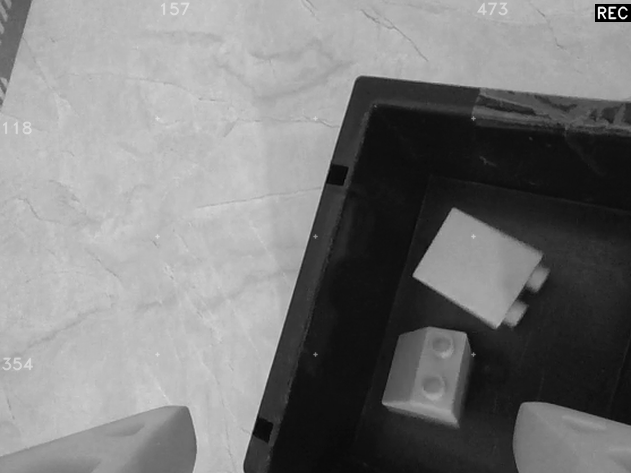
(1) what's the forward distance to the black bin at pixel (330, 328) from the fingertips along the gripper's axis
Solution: ~0.067 meters
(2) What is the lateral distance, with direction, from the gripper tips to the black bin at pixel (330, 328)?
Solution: left by 0.008 meters
